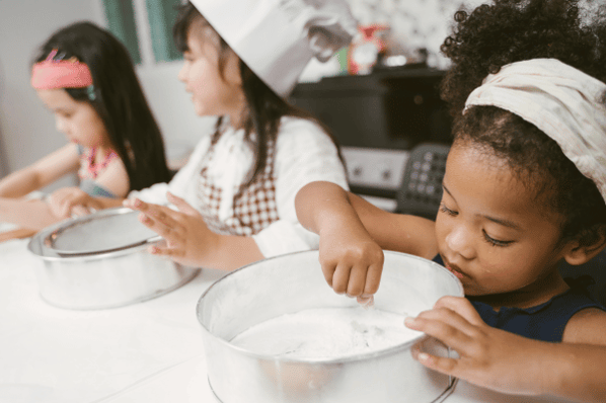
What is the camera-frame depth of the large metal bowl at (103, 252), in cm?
59.4
